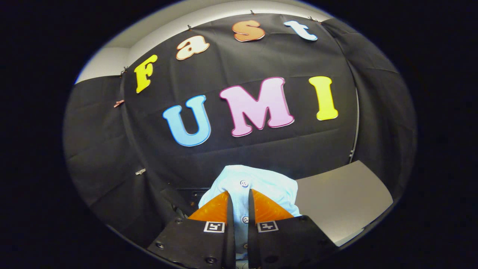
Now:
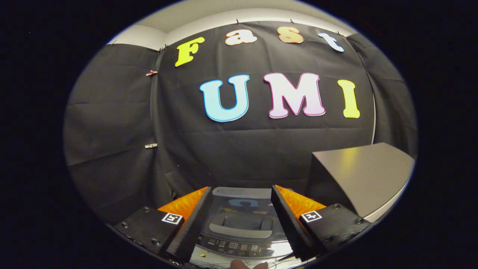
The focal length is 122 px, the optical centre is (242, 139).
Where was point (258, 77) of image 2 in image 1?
[214, 95]
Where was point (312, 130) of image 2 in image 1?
[280, 142]
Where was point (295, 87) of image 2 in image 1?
[256, 99]
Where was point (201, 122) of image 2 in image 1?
[174, 148]
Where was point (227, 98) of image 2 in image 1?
[189, 123]
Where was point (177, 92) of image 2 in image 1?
[146, 120]
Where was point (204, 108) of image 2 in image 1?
[172, 135]
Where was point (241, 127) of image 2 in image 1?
[210, 148]
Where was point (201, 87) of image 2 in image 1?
[163, 115]
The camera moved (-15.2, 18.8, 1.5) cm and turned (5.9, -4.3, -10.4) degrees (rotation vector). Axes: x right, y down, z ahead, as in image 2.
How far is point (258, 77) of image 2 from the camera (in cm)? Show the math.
Same point in image 1: (214, 95)
Lens distortion: too large to triangulate
Depth ≈ 63.0 cm
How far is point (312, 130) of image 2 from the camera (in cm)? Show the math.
Same point in image 1: (280, 142)
Lens distortion: too large to triangulate
Depth ≈ 62.0 cm
